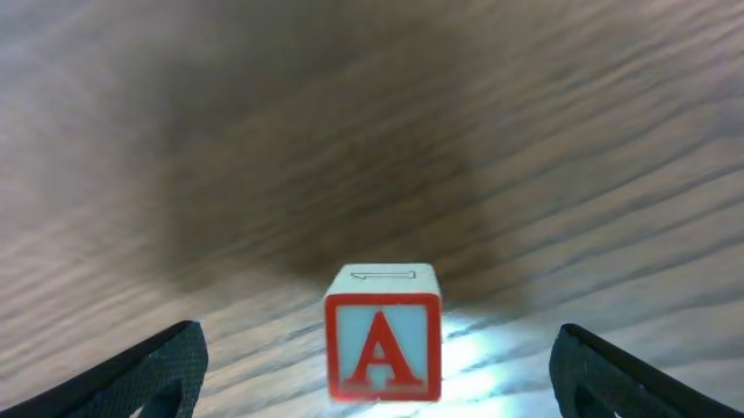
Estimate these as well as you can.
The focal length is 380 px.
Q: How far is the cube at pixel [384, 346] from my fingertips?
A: 0.4cm
